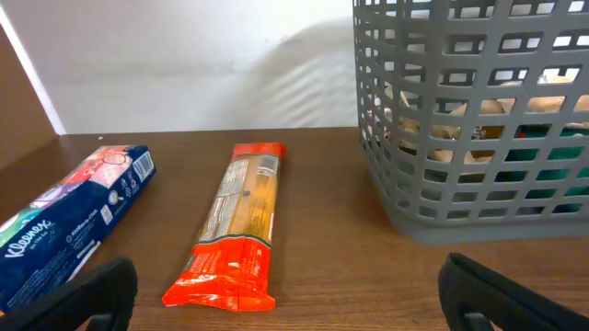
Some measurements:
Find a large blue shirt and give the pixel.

I can't see the large blue shirt here.

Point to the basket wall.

(469, 204)

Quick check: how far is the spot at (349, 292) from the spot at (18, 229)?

About 12.4 inches.

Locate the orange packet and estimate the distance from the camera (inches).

(241, 221), 12.6 inches

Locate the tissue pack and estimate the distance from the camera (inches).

(69, 221), 12.2 inches

